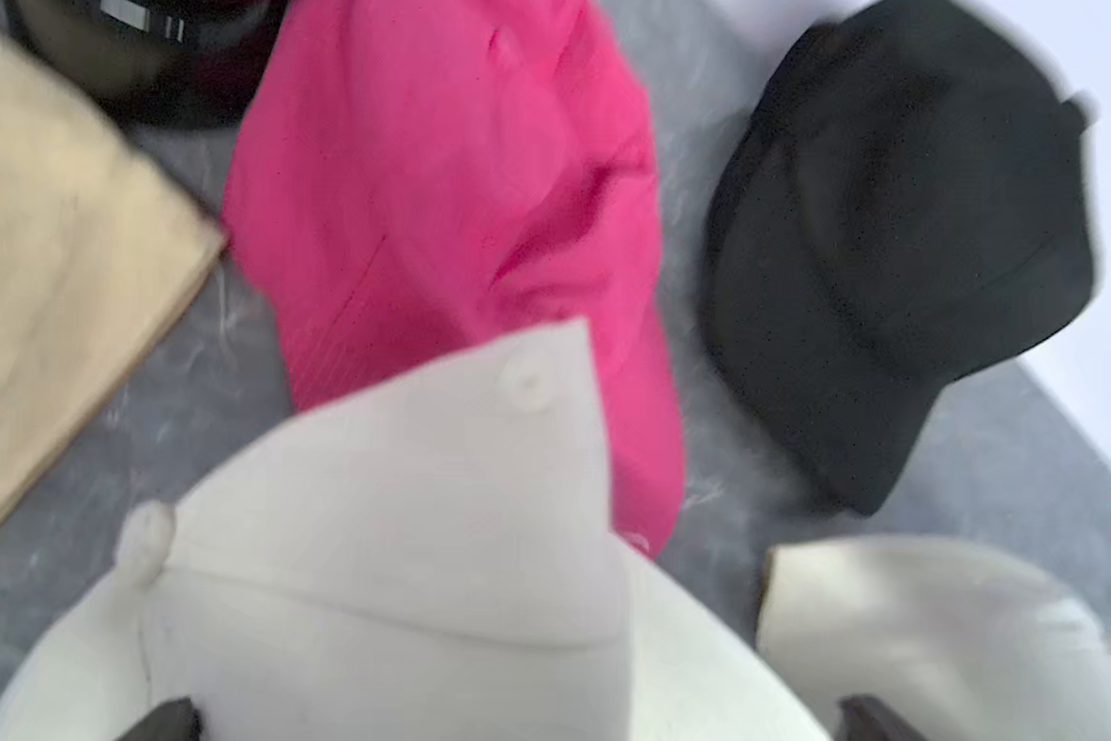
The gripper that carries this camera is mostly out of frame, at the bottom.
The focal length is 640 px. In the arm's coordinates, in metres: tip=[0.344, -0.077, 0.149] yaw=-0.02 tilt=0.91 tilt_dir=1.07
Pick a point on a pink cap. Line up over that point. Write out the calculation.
Pink cap: at (441, 207)
Going straight down, the gripper lands at: (502, 734)
Offset right in the image: about 0.031 m (measured in the arm's xy plane; from this camera angle, the point appears left of the landing spot)
Offset up in the image: about 0.141 m
Image right, in the arm's axes = (cos(yaw), sin(yaw)) = (cos(-0.02), sin(-0.02)) = (1.000, -0.020)
Image up, in the arm's axes = (-sin(yaw), cos(yaw)) = (0.020, 1.000)
Move = offset right * image right + offset up * image up = 0.031 * (1.000, -0.020) + 0.141 * (0.020, 1.000) = (0.034, 0.140) m
New position = tip + move = (0.344, -0.077) + (0.034, 0.140) = (0.378, 0.063) m
Distance to move = sqrt(0.034^2 + 0.140^2) = 0.144 m
Lined up before moving (within 0.02 m)? 0.144 >= 0.02, so no
